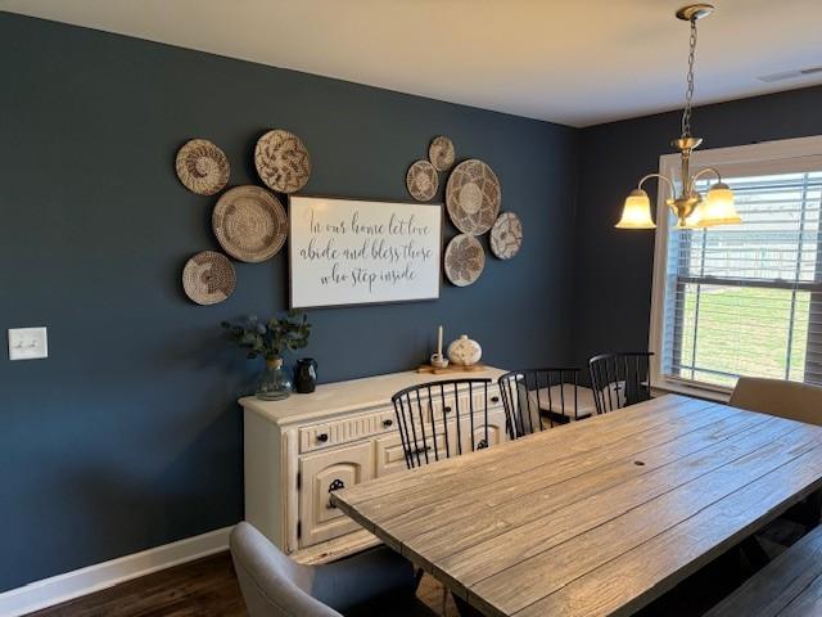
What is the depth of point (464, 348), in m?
3.463
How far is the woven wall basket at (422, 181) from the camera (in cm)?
333.6
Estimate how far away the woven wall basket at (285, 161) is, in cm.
280.5
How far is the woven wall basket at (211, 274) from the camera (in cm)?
265.8
